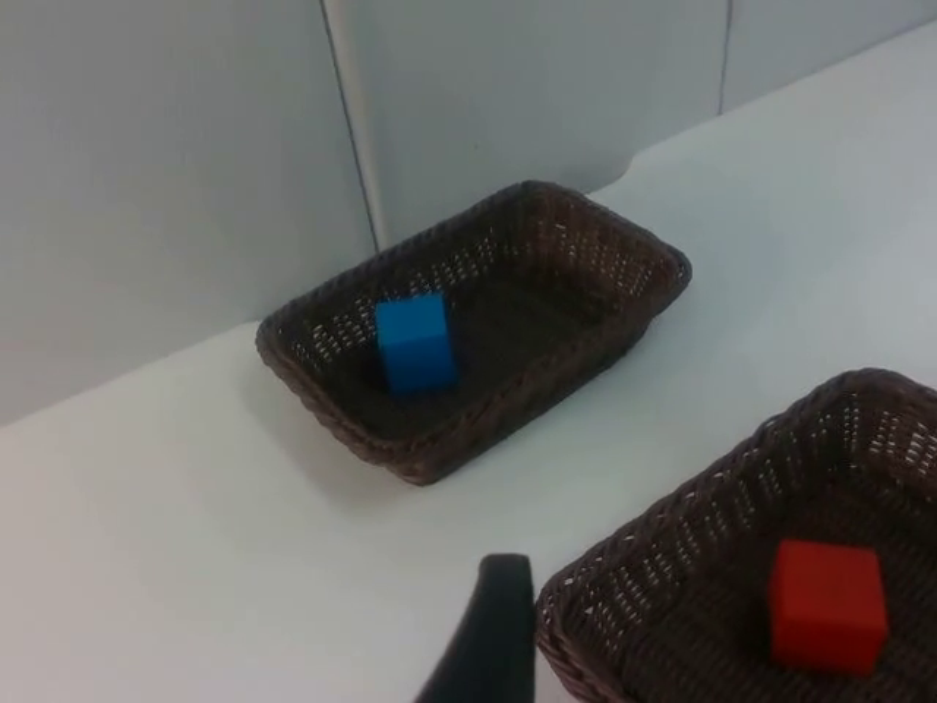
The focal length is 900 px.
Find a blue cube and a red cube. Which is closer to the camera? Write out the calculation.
Blue cube: pixel (415, 344), depth ≈ 63.7 cm
Red cube: pixel (824, 592), depth ≈ 47.3 cm
Compare the depths: 47.3 < 63.7
Closer to the camera: red cube
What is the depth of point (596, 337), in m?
0.620
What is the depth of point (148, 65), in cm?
61.7
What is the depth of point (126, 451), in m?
0.684
